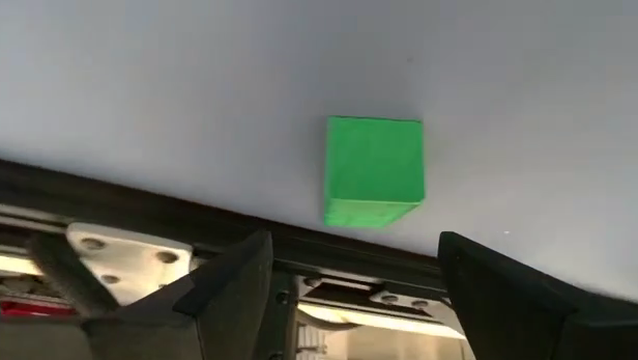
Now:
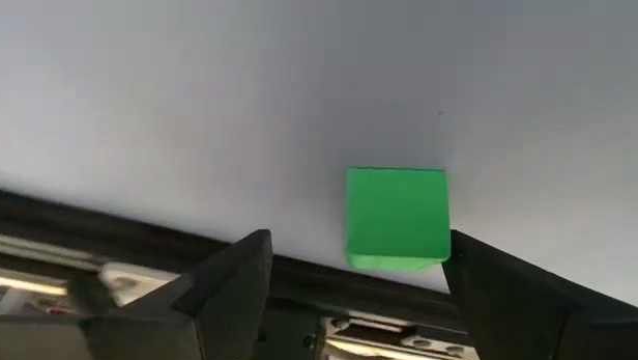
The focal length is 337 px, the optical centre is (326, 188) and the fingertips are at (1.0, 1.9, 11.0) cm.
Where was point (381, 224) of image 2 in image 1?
[358, 171]
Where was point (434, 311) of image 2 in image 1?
[405, 269]
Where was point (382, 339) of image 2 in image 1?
[351, 298]
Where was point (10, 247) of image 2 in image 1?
out of view
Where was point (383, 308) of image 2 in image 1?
[355, 266]
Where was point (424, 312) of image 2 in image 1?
[394, 270]
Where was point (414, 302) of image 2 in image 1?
[387, 260]
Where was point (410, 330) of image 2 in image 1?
[379, 287]
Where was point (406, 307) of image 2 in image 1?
[379, 265]
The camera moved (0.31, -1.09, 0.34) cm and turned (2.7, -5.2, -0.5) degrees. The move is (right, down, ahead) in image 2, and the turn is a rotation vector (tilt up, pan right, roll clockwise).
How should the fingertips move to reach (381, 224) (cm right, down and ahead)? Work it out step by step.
Same point in image 1: (358, 171)
Lens distortion: small
Without the rotation = (358, 171) rotated by (-2.7, 5.2, 0.5) degrees = (389, 187)
Parallax in y = 187 - 224 = -37 px
Pixels from centre = 187 - 188 = -1 px
Depth = (focal length * move down - pixels from centre * move ahead) / parallax = (337 * (-1.09) - (-1) * 0.34) / (-37) = (-367.33 - (-0.34)) / (-37) = -366.99 / (-37) = 9.9 cm
Right of the camera = (x - centre x) * depth / focal length = (381 - 326) * 9.9 / 337 = 1.6 cm
Down from the camera = (y - centre y) * depth / focal length = (224 - 188) * 9.9 / 337 = 1.1 cm
From the fingertips = (right, down, depth) - fingertips = (1.6, 1.1, 9.9) - (1.0, 1.9, 11.0) = (0.6, -0.8, -1.1) cm
Would closing now pinch that exact spot? maybe
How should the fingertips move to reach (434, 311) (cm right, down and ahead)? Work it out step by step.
Same point in image 1: (405, 269)
Lens distortion: small
Without the rotation = (405, 269) rotated by (-2.7, 5.2, 0.5) degrees = (438, 289)
Parallax in y = 289 - 311 = -22 px
Pixels from centre = 289 - 188 = 101 px
Depth = (focal length * move down - pixels from centre * move ahead) / parallax = (337 * (-1.09) - 101 * 0.34) / (-22) = (-367.33 - 34.34) / (-22) = -401.67 / (-22) = 18.3 cm
Right of the camera = (x - centre x) * depth / focal length = (434 - 326) * 18.3 / 337 = 5.9 cm
Down from the camera = (y - centre y) * depth / focal length = (311 - 188) * 18.3 / 337 = 6.7 cm
From the fingertips = (right, down, depth) - fingertips = (5.9, 6.7, 18.3) - (1.0, 1.9, 11.0) = (4.9, 4.8, 7.3) cm
Would closing now pinch that exact spot? no
